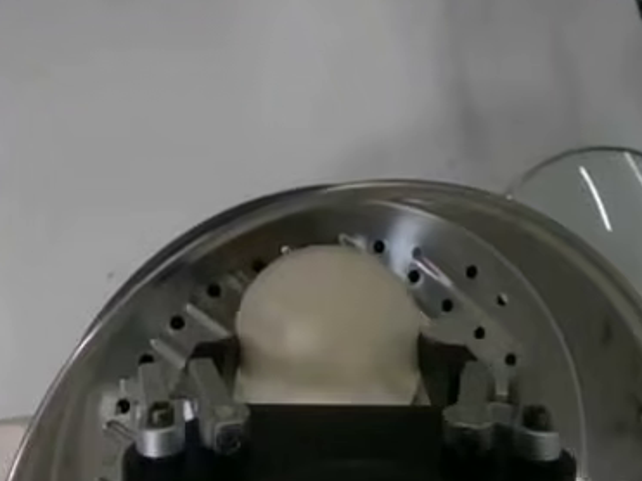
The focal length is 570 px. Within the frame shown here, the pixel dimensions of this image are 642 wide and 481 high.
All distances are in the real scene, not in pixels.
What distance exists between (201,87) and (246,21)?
62 mm

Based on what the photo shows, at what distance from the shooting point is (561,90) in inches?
20.18

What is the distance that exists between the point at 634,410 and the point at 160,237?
1.033 ft

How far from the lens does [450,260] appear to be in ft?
0.968

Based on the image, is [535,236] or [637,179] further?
[637,179]

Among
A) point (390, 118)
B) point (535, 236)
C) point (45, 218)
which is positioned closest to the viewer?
point (535, 236)

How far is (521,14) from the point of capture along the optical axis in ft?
1.630

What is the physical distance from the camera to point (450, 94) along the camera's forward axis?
480 mm

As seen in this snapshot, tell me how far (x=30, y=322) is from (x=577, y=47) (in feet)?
1.667

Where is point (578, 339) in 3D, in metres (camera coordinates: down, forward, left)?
(0.051, 0.300, -0.133)

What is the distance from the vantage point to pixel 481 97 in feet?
1.605

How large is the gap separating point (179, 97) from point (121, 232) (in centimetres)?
10.8

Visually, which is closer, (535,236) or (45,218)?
(535,236)

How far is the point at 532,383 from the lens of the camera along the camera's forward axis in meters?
0.318

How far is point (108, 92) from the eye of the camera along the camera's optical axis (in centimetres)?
40.0

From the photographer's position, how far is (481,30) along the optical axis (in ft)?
1.595

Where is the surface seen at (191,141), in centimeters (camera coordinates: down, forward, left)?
(-7.4, 42.0, 9.7)

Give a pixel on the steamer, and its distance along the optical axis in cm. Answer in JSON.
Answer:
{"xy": [530, 303], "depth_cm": 30.5}

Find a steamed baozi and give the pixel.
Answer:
[326,326]
